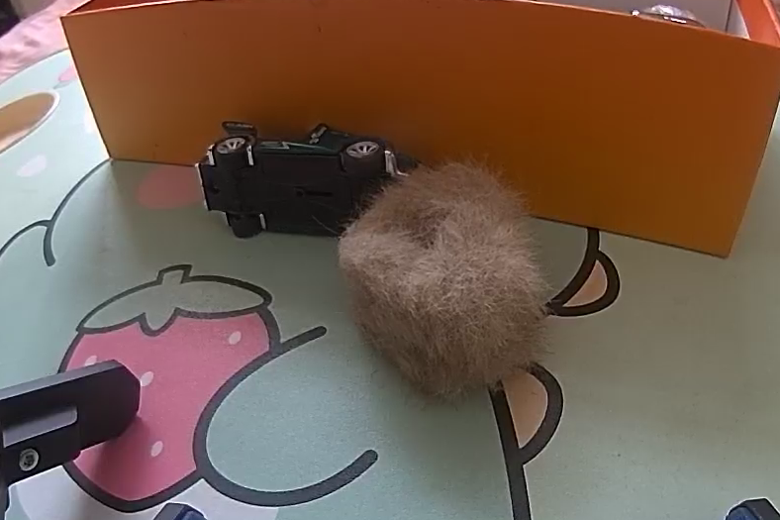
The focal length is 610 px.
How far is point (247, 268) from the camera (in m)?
0.17
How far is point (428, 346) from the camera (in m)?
0.12
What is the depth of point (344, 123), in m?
0.17
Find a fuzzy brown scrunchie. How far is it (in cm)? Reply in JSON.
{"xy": [445, 274], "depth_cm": 12.2}
